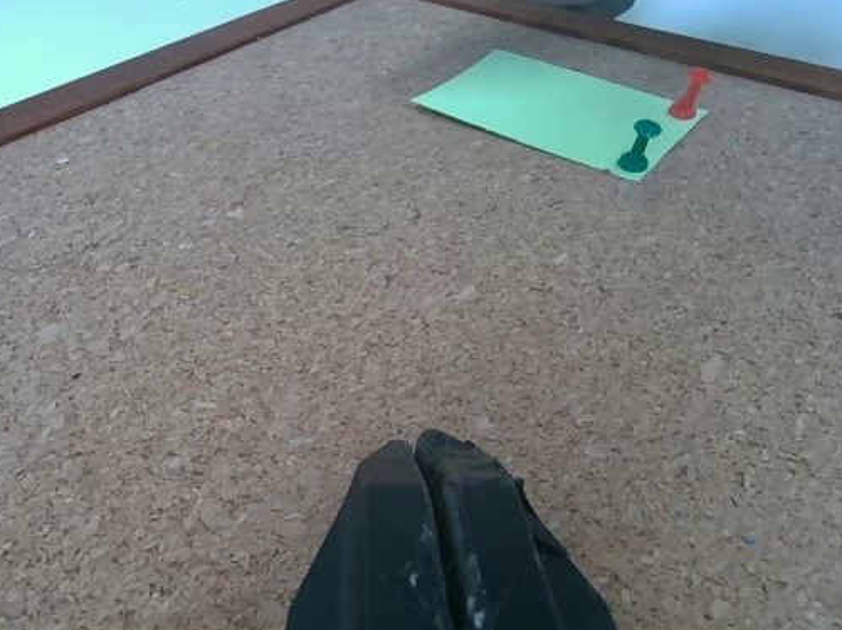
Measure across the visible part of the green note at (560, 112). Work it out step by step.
Real size ≈ 7.2 cm
Endpoints: (451, 81), (673, 146)
Size in pixels = √((673 - 451)² + (146 - 81)²) = 231 px
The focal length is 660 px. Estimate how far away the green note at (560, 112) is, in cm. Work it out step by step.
Depth = focal length × real size / size in pixels = 660 × 7.2 / 231 = 20.6 cm
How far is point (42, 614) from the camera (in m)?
0.092
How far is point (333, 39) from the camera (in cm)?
23.4
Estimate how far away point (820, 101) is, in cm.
19.8
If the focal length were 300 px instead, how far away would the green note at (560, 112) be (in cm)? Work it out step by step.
Depth = focal length × real size / size in pixels = 300 × 7.2 / 231 = 9.4 cm
